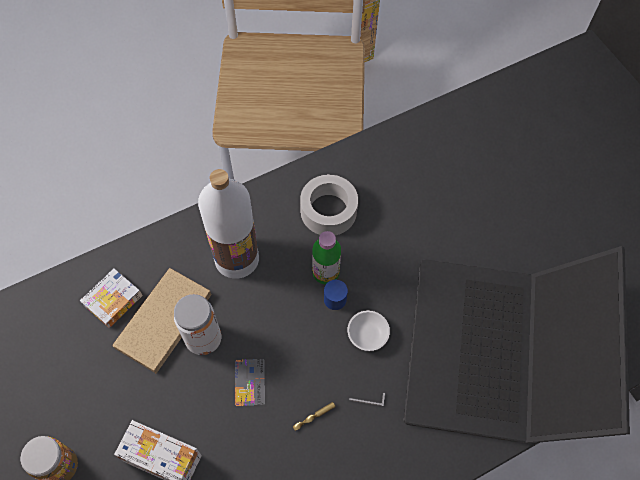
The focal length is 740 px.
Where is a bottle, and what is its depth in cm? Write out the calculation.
Pixel: (326, 258)
Edges: (313, 257), (340, 257)
Size in the image = 340 - 313 = 27 px
Physical size ~ 4.9 cm
Distance from the camera = focal length * physical size / size in the image = 740 * 4.9 / 27 = 134.3 cm
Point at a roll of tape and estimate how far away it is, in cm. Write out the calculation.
Pixel: (323, 189)
Edges: (300, 205), (357, 205)
Size in the image = 357 - 300 = 57 px
Physical size ~ 11.3 cm
Distance from the camera = focal length * physical size / size in the image = 740 * 11.3 / 57 = 146.7 cm
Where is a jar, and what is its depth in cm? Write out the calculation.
Pixel: (197, 324)
Edges: (180, 333), (214, 316)
Size in the image = sqrt((214 - 180)**2 + (333 - 316)**2) = 38 px
Physical size ~ 6.5 cm
Distance from the camera = focal length * physical size / size in the image = 740 * 6.5 / 38 = 126.6 cm
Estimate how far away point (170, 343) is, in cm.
136.8
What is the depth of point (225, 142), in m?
2.138
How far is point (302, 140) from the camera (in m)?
2.141
